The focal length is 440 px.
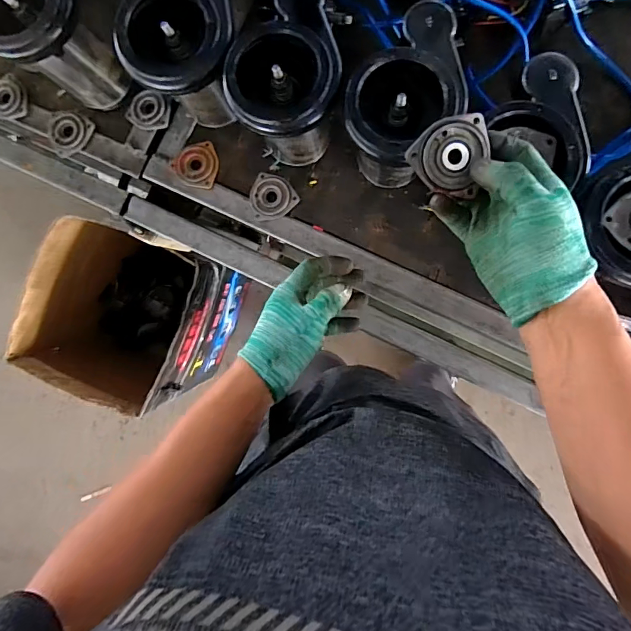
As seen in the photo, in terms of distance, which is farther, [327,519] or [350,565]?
[327,519]

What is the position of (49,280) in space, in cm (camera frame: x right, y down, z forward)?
(-63.0, -9.3, 107.0)

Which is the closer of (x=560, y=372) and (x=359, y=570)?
(x=359, y=570)

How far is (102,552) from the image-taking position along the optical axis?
0.368 m

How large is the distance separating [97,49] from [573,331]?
24.95 inches

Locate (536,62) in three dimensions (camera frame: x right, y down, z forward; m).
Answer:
(0.217, -0.248, 0.393)

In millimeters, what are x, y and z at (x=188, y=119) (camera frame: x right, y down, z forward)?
(-187, -293, 624)

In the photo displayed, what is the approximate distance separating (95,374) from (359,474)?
3.729 feet

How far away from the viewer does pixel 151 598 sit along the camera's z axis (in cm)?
24.0

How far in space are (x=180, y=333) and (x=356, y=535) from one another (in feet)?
2.629

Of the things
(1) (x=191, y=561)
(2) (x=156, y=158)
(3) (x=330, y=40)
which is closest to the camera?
(1) (x=191, y=561)

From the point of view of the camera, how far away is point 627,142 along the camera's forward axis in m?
0.435

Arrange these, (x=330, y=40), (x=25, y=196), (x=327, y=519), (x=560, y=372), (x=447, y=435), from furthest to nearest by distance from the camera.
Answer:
(x=25, y=196) > (x=330, y=40) > (x=447, y=435) > (x=560, y=372) > (x=327, y=519)

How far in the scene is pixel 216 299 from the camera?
45.26 inches

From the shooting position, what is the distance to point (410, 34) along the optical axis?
1.350ft

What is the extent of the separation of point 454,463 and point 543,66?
37.2 cm

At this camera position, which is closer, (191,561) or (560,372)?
(191,561)

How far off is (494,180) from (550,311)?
106 mm

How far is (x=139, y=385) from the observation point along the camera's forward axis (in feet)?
4.374

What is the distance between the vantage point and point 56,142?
2.091 ft

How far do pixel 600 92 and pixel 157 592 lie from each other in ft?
2.319

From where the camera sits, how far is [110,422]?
1518mm

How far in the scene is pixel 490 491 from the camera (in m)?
0.330
